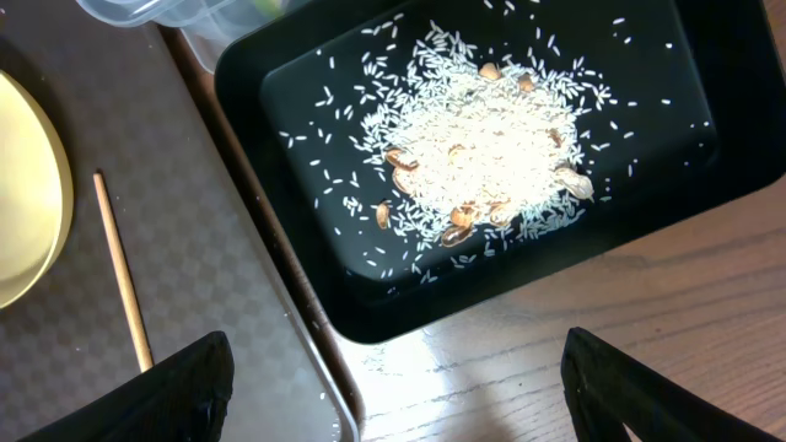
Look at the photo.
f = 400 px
TCP lateral offset to the round yellow plate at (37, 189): left 24.2 centimetres
the round yellow plate approach depth from the jaw tips: 18.0 centimetres
